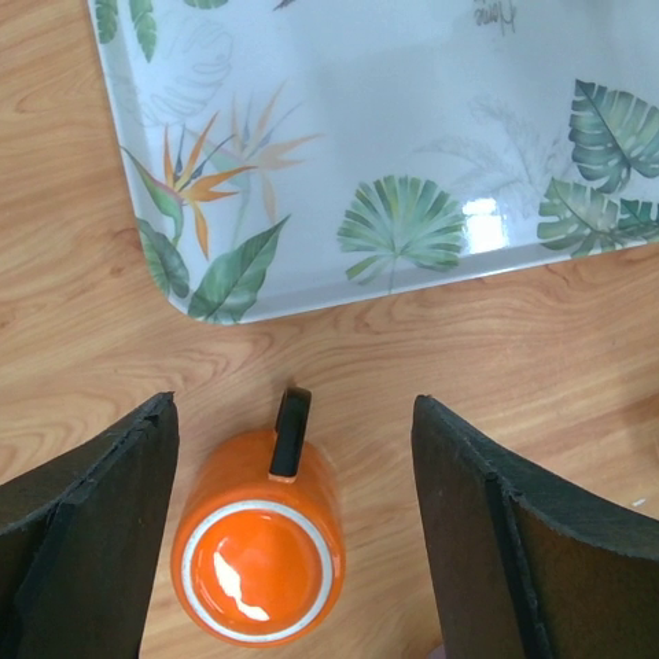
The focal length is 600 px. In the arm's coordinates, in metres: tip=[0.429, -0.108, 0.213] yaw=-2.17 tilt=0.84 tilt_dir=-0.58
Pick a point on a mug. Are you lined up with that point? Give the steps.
Mug: at (257, 555)
Spot straight below the gripper: (299, 346)
Gap right in the image: about -0.018 m
Gap up in the image: about -0.091 m
Image right, in the arm's axes = (cos(yaw), sin(yaw)) = (cos(-2.17), sin(-2.17)) = (-0.564, -0.826)
Image up, in the arm's axes = (-sin(yaw), cos(yaw)) = (0.826, -0.564)
Move = gap right * image right + gap up * image up = -0.018 * (-0.564, -0.826) + (-0.091) * (0.826, -0.564) = (-0.065, 0.066) m
Goal = tip + move = (0.429, -0.108) + (-0.065, 0.066) = (0.364, -0.042) m
Length of the move = sqrt((-0.065)^2 + 0.066^2) = 0.093 m
Lined up (within 0.02 m)? 0.093 >= 0.02, so no
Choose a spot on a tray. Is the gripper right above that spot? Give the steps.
Tray: at (383, 147)
Spot straight below the gripper: (299, 346)
Gap right in the image: about 0.046 m
Gap up in the image: about 0.112 m
Image right, in the arm's axes = (cos(yaw), sin(yaw)) = (cos(-2.17), sin(-2.17)) = (-0.564, -0.826)
Image up, in the arm's axes = (-sin(yaw), cos(yaw)) = (0.826, -0.564)
Move = gap right * image right + gap up * image up = 0.046 * (-0.564, -0.826) + 0.112 * (0.826, -0.564) = (0.067, -0.101) m
Goal = tip + move = (0.429, -0.108) + (0.067, -0.101) = (0.496, -0.209) m
Length of the move = sqrt(0.067^2 + (-0.101)^2) = 0.121 m
Lined up (within 0.02 m)? 0.121 >= 0.02, so no
